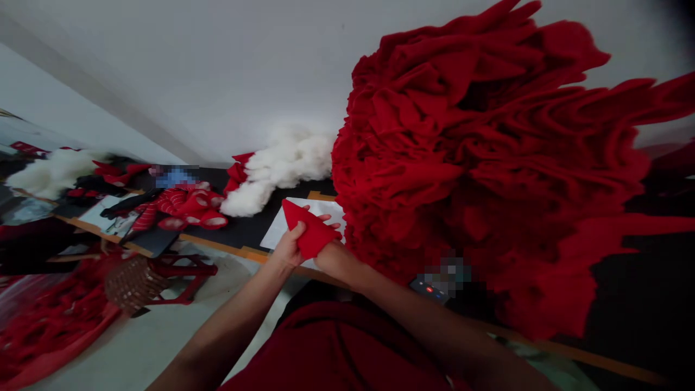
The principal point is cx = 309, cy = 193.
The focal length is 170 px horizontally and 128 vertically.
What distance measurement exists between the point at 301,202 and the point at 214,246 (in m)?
0.403

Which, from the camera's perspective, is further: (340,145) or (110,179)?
(110,179)

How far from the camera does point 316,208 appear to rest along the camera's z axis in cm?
62.1

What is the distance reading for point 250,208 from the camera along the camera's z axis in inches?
25.03

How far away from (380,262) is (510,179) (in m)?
0.316

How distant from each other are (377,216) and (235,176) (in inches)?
26.56

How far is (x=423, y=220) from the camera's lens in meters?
0.328

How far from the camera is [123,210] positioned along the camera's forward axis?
0.868 metres

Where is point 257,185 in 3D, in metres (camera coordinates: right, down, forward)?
(-0.196, -0.041, 0.645)

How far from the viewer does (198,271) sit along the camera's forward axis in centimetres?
138.7

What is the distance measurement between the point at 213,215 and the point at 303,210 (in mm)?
505

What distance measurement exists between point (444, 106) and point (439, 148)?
0.241 feet

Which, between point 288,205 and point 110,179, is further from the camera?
point 110,179

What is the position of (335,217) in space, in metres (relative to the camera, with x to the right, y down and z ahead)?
(0.089, 0.111, 0.607)

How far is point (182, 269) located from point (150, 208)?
40.10 inches

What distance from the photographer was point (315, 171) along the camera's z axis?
2.066ft

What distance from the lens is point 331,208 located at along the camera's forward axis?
24.21 inches

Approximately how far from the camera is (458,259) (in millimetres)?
360

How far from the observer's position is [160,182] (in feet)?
3.136

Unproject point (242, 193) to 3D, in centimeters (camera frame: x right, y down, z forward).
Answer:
(-25.6, -0.1, 65.2)
